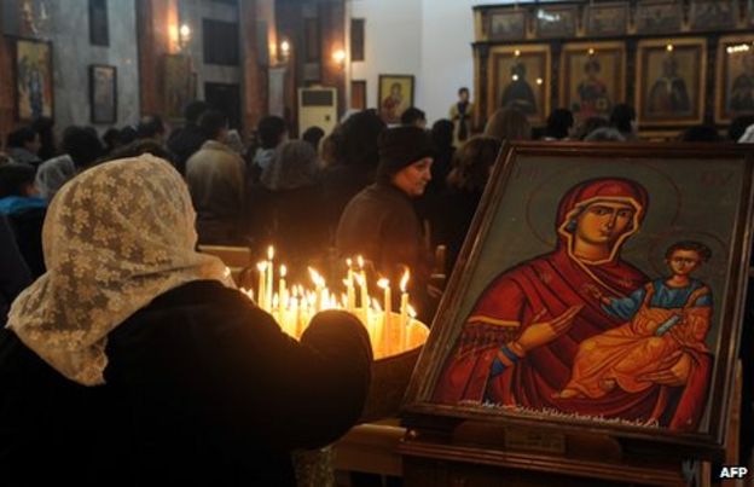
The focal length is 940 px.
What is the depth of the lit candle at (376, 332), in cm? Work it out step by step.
Endpoints: (375, 298), (375, 359)
True span ~ 16.9 cm
Span in the image = 359 - 298 = 61 px
Distance from the camera = focal length * true span / span in the image = 940 * 16.9 / 61 = 260.4 cm
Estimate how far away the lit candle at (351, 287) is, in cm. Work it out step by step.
Endpoints: (348, 258), (351, 310)
True span ~ 15.5 cm
Span in the image = sqrt((351 - 348)**2 + (310 - 258)**2) = 52 px
Distance from the camera = focal length * true span / span in the image = 940 * 15.5 / 52 = 280.2 cm
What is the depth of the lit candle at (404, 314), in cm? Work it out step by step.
Endpoints: (405, 268), (402, 351)
True span ~ 22.2 cm
Span in the image = sqrt((405 - 402)**2 + (351 - 268)**2) = 83 px
Distance from the camera = focal length * true span / span in the image = 940 * 22.2 / 83 = 251.4 cm
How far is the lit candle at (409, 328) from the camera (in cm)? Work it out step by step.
Endpoints: (409, 304), (408, 349)
True span ~ 12.3 cm
Span in the image = sqrt((409 - 408)**2 + (349 - 304)**2) = 45 px
Distance from the camera = focal length * true span / span in the image = 940 * 12.3 / 45 = 256.9 cm
